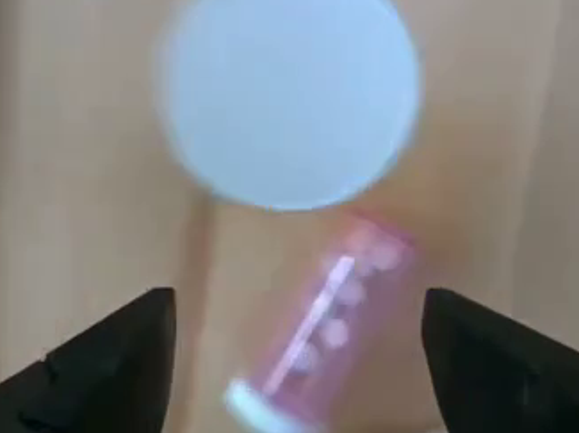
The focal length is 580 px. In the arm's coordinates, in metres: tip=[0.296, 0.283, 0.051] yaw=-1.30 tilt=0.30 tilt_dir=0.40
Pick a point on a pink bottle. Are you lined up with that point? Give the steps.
Pink bottle: at (321, 328)
Where the gripper would land: (302, 271)
Error right in the image ≈ 0.006 m
Error up in the image ≈ -0.017 m
Image right, in the arm's axes = (cos(yaw), sin(yaw)) = (cos(-1.30), sin(-1.30)) = (0.267, -0.964)
Image up, in the arm's axes = (-sin(yaw), cos(yaw)) = (0.964, 0.267)
Move = error right × image right + error up × image up = 0.006 × (0.267, -0.964) + (-0.017) × (0.964, 0.267) = (-0.015, -0.010) m
Target = tip + move = (0.296, 0.283) + (-0.015, -0.010) = (0.281, 0.273) m
Length of the move = √((-0.015)² + (-0.010)²) = 0.018 m
Lined up (within 0.02 m)? 0.018 < 0.02, so yes
